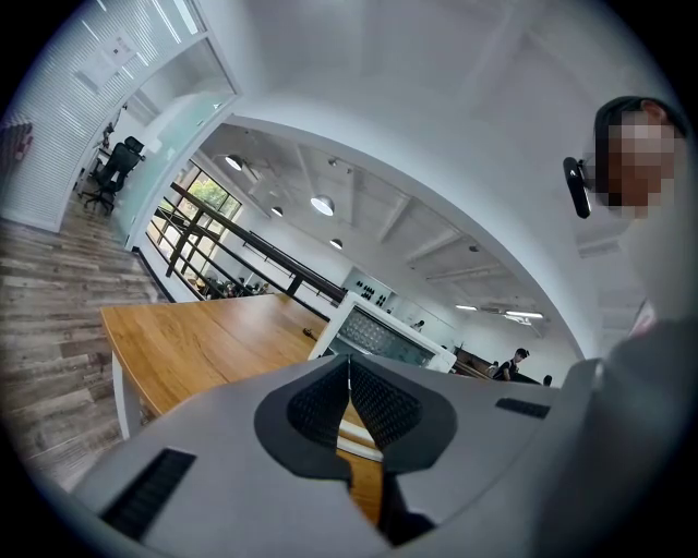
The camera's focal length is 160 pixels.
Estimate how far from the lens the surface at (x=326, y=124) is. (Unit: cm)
134.6
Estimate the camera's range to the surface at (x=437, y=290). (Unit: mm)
5938
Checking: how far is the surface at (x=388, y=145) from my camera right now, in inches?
52.1
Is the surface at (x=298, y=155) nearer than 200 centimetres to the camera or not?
no
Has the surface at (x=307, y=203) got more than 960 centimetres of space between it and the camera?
no
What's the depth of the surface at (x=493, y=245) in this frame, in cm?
131.2
